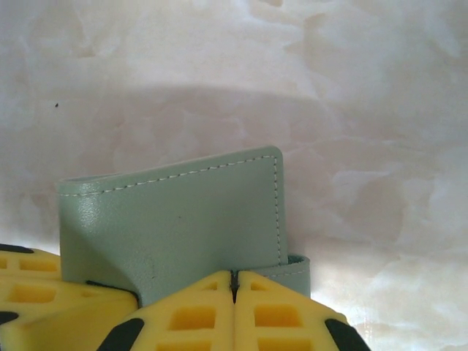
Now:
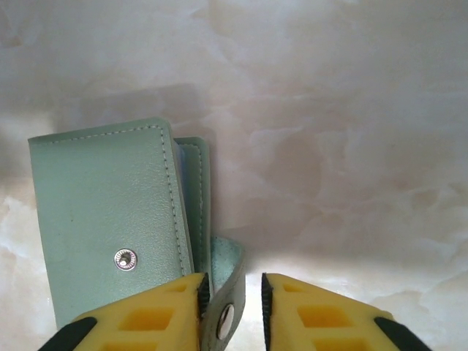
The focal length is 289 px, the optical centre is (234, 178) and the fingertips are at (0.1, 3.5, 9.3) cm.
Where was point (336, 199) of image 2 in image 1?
[415, 245]
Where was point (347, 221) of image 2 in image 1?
[425, 268]
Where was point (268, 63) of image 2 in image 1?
[360, 105]
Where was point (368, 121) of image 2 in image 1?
[458, 173]
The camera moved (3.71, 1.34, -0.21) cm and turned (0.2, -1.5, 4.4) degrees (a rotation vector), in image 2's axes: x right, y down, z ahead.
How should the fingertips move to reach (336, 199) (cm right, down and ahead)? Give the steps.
In image 1: (415, 245)
Lens distortion: small
With the camera's turn undone = (415, 245) rotated by (-0.2, 1.5, -4.4) degrees = (431, 233)
Parallax in x = 431 − 336 = 95 px
Pixels from centre = 431 − 234 = 197 px
Depth = (focal length × move right − pixels from centre × move ahead) / parallax = (289 × 3.71 − 197 × (-0.21)) / 95 = (1072.19 − (-41.37)) / 95 = 1113.56 / 95 = 11.7 cm
Right of the camera = (x − centre x) × depth / focal length = (336 − 234) × 11.7 / 289 = 4.1 cm
Down from the camera = (y − centre y) × depth / focal length = (199 − 178) × 11.7 / 289 = 0.9 cm
Offset = (right, down, depth) − fingertips = (4.1, 0.9, 11.7) − (0.1, 3.5, 9.3) = (4.0, -2.6, 2.4) cm
Between the fingers? no
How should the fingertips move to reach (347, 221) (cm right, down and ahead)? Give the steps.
In image 1: (425, 268)
Lens distortion: small
With the camera's turn undone = (425, 268) rotated by (-0.2, 1.5, -4.4) degrees = (443, 255)
Parallax in x = 443 − 347 = 96 px
Pixels from centre = 443 − 234 = 209 px
Depth = (focal length × move right − pixels from centre × move ahead) / parallax = (289 × 3.71 − 209 × (-0.21)) / 96 = (1072.19 − (-43.89)) / 96 = 1116.08 / 96 = 11.6 cm
Right of the camera = (x − centre x) × depth / focal length = (347 − 234) × 11.6 / 289 = 4.5 cm
Down from the camera = (y − centre y) × depth / focal length = (221 − 178) × 11.6 / 289 = 1.7 cm
Offset = (right, down, depth) − fingertips = (4.5, 1.7, 11.6) − (0.1, 3.5, 9.3) = (4.4, -1.8, 2.3) cm
Between the fingers? no
